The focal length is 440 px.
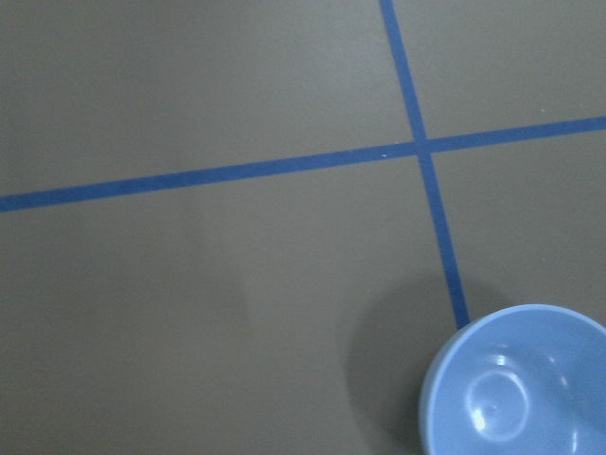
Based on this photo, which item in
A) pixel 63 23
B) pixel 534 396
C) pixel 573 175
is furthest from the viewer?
pixel 573 175

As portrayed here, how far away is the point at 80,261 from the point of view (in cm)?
29.5

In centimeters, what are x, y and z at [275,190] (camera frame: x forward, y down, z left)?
(31.7, -2.8, 2.0)

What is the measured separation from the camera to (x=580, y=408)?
295 mm

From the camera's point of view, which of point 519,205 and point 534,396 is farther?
point 519,205

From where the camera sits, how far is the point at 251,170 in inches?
12.56

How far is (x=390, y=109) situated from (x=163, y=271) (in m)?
0.205

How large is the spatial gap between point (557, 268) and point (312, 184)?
200 millimetres

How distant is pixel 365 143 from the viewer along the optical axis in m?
0.330

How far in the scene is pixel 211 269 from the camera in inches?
11.89

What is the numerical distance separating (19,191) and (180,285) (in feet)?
0.429

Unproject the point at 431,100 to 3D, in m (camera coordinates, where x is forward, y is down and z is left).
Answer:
(0.350, -0.102, -0.102)

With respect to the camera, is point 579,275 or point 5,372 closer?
point 5,372

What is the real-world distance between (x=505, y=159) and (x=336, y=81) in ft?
0.484

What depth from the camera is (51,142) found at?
0.311 m

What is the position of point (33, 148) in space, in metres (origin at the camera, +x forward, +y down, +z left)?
(0.309, -0.057, 0.190)

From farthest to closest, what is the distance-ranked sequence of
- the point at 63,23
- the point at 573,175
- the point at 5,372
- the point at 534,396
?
1. the point at 573,175
2. the point at 63,23
3. the point at 534,396
4. the point at 5,372

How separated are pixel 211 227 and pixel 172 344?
0.269 feet

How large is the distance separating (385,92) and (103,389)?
11.37 inches

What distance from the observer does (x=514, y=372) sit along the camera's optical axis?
0.306 meters

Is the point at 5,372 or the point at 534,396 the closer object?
the point at 5,372

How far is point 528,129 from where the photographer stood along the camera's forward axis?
0.356m

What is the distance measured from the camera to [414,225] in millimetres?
322
